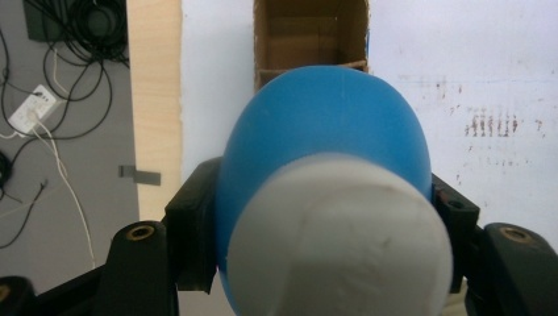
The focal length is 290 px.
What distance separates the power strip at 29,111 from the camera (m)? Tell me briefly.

Along the camera's viewing axis, the power strip at 29,111 is 1.148 meters out.

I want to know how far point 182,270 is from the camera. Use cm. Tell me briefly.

Point 182,270 appears at a camera distance of 7.5 centimeters.

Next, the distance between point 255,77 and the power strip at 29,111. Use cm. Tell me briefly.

The power strip at 29,111 lies at a distance from point 255,77 of about 134.3 centimeters.

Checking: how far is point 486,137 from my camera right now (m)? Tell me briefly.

In camera coordinates, point 486,137 has a depth of 0.420 meters.

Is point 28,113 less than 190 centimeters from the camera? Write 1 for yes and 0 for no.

1

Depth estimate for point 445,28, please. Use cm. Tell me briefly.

The estimated depth of point 445,28 from the camera is 40.4 centimeters.

